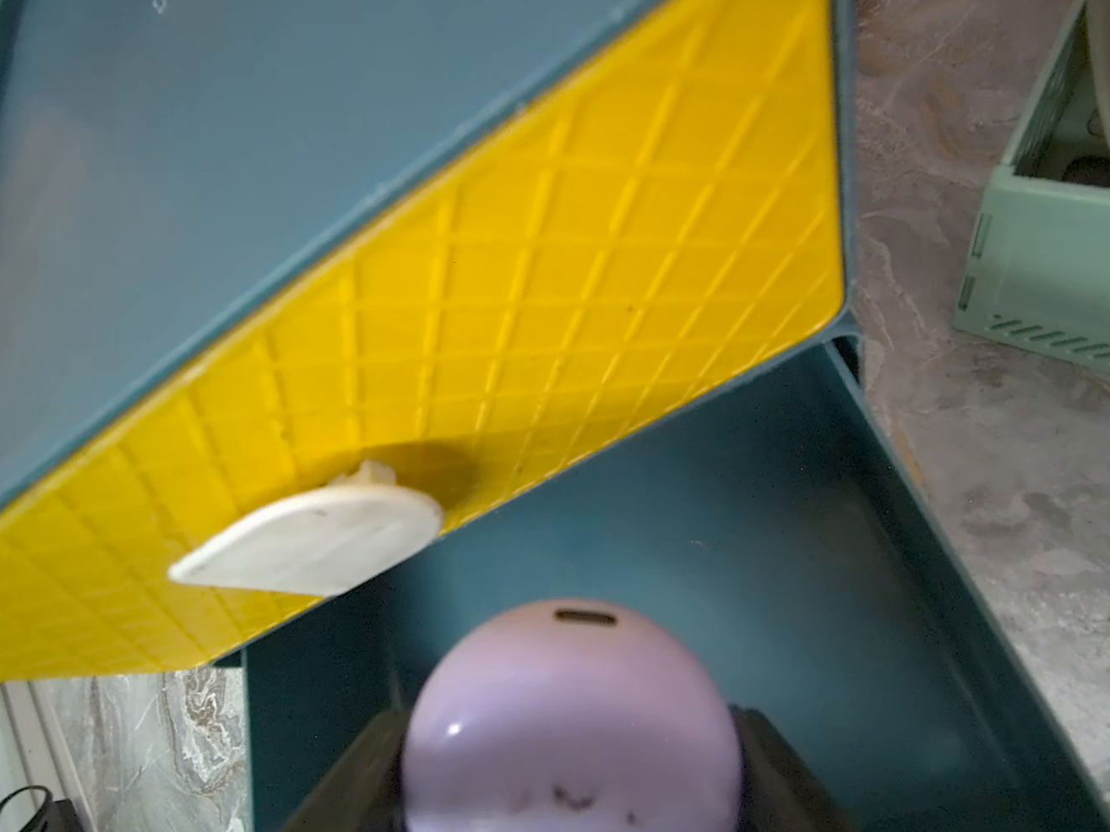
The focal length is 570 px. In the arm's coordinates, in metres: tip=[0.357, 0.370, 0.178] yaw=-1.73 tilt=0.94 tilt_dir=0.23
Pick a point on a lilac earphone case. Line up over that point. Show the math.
Lilac earphone case: at (565, 758)
Spot straight below the gripper: (577, 739)
Gap right in the image ≈ 0.010 m, after correcting for the viewing angle (in raw pixels, the point is left of the landing spot)
Gap up in the image ≈ 0.001 m
Image right, in the arm's axes = (cos(yaw), sin(yaw)) = (cos(-1.73), sin(-1.73)) = (-0.159, -0.987)
Image up, in the arm's axes = (-sin(yaw), cos(yaw)) = (0.987, -0.159)
Move = gap right × image right + gap up × image up = 0.010 × (-0.159, -0.987) + 0.001 × (0.987, -0.159) = (-0.001, -0.010) m
Goal = tip + move = (0.357, 0.370) + (-0.001, -0.010) = (0.356, 0.360) m
Distance to move = √((-0.001)² + (-0.010)²) = 0.010 m
Lined up to begin with (within 0.02 m)? 0.010 < 0.02, so yes
